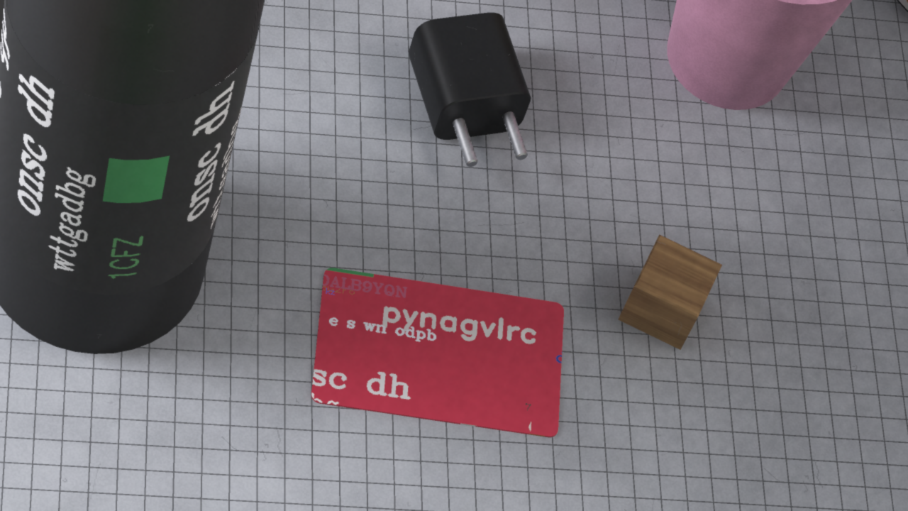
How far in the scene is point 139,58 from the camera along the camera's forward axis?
77.8 cm

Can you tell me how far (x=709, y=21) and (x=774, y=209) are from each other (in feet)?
0.25

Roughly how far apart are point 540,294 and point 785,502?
4.44 inches

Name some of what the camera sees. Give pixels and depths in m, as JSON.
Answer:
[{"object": "charger", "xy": [470, 79], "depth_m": 0.980}]

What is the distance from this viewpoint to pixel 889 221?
39.96 inches

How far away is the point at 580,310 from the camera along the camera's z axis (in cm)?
96.9

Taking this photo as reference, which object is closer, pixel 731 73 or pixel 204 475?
pixel 204 475

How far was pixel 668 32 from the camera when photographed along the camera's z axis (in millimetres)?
1041

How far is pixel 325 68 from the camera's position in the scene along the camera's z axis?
3.288 feet

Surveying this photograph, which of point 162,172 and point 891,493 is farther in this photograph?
point 891,493

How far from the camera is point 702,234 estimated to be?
996 mm

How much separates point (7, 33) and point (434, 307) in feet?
0.69

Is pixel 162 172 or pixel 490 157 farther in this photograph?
pixel 490 157

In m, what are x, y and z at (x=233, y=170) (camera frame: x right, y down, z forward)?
(-0.078, -0.030, 0.972)

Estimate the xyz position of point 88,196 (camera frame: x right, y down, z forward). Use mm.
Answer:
(-112, -18, 841)

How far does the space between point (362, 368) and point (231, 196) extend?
3.18 inches

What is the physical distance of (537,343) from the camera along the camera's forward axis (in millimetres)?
957

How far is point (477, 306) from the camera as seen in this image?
0.96 metres
